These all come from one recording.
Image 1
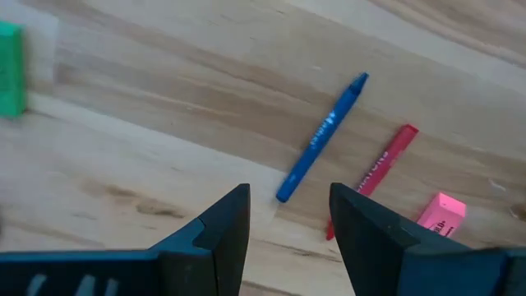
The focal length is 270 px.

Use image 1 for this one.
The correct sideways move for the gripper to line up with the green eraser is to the left.
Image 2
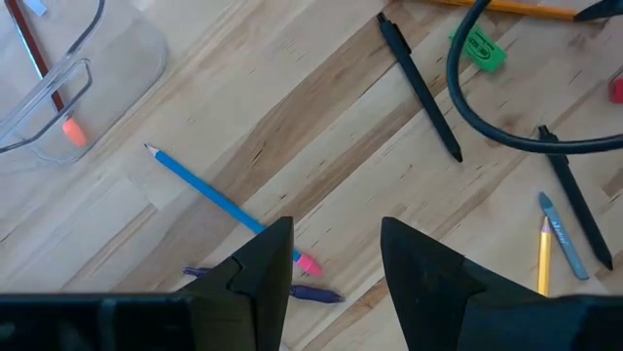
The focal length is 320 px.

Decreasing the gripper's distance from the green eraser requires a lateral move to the right.
